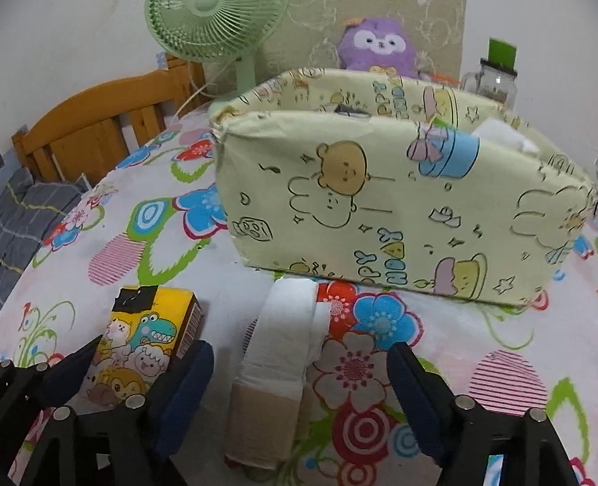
[request] is the spot at x=280, y=208 nearer to camera compared to the spot at x=351, y=311
Yes or no?
[reply] Yes
[request] Find the depth of the spot at x=208, y=445. Reply in plain English.
[reply] The camera is separated from the spot at x=208, y=445 by 0.097 m.
[request] For this image, is the camera closer to the spot at x=385, y=309 or not, when compared with the spot at x=468, y=125? Yes or no?
[reply] Yes
